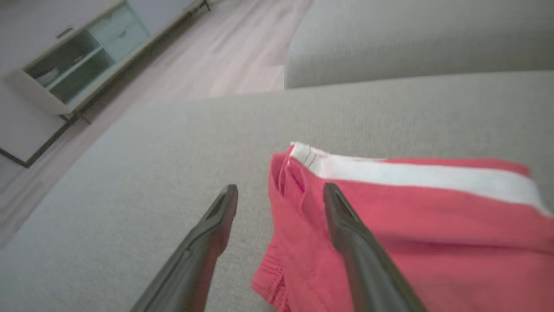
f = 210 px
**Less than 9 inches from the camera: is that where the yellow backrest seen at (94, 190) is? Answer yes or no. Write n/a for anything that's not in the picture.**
n/a

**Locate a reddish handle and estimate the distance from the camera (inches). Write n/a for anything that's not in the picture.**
n/a

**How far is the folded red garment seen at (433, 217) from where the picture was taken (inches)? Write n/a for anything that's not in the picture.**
3.9 inches

